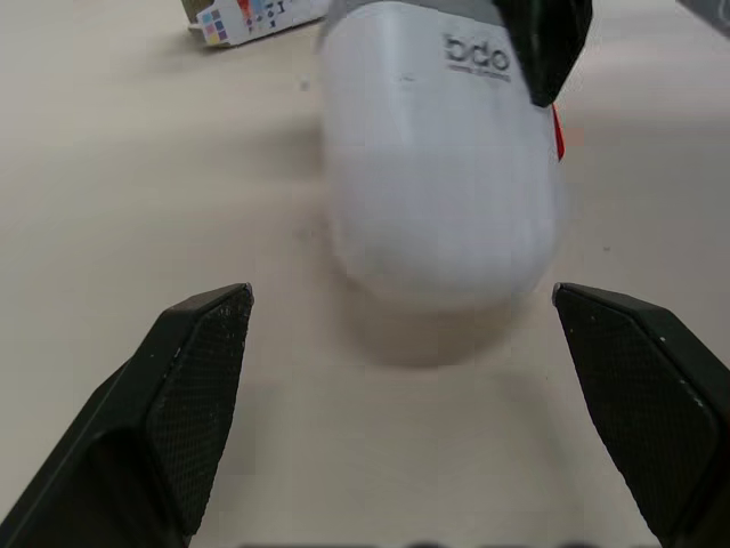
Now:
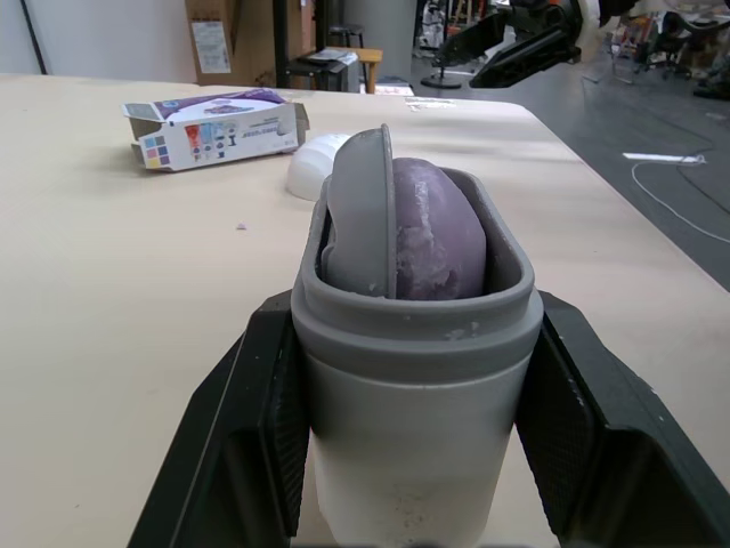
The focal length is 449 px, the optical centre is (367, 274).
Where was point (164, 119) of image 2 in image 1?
out of view
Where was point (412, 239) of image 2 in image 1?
moved
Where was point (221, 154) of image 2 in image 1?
[273, 23]
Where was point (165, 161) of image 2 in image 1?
[224, 36]
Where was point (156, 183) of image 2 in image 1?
[218, 59]
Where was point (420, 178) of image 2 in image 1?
moved
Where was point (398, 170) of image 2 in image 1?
moved
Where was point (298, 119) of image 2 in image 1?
out of view
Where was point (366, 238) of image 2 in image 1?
moved
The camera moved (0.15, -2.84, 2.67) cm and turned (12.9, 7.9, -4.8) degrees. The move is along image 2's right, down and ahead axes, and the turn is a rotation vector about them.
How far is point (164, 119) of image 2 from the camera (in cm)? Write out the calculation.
In image 1: out of view, so can't triangulate
Estimated depth ~ 28.3 cm
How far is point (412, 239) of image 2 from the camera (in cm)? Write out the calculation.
In image 1: it moved, so can't triangulate
Estimated depth ~ 7.1 cm
